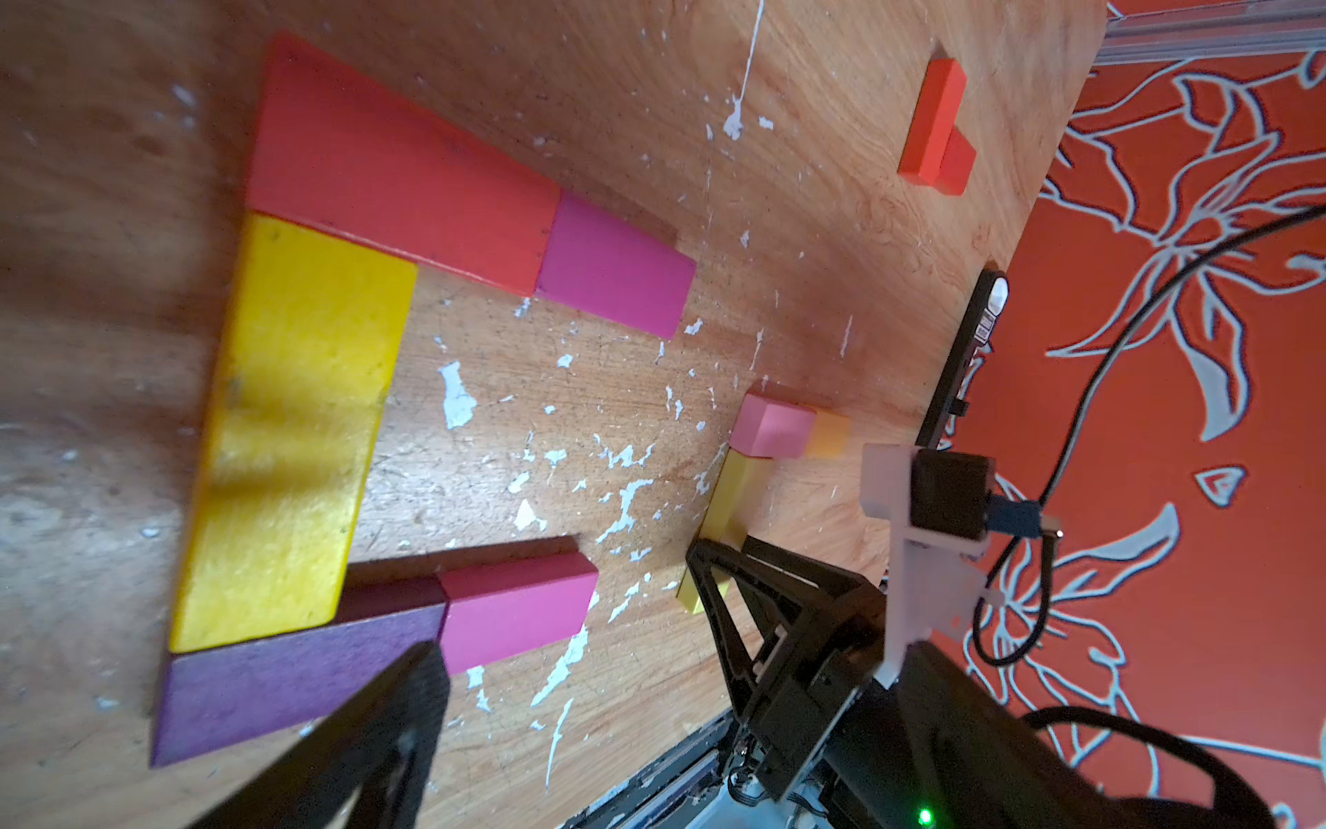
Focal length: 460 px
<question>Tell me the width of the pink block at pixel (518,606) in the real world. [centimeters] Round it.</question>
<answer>roughly 3 centimeters</answer>
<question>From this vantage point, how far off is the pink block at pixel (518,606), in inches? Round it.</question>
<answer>The depth is 6 inches.</answer>
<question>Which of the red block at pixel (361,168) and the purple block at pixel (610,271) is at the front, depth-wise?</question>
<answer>The red block, I think.</answer>
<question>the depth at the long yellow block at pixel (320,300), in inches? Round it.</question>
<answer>About 4 inches from the camera.</answer>
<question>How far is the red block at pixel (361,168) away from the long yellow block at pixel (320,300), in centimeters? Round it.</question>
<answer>The distance is about 3 centimeters.</answer>
